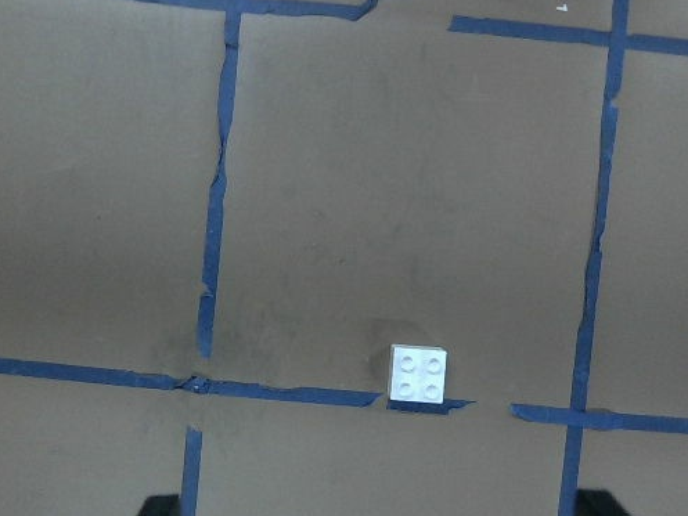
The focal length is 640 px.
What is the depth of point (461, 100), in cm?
40.2
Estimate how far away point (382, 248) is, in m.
0.405
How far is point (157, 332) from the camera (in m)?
0.408
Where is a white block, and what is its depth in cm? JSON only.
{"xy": [417, 365], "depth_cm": 38.6}
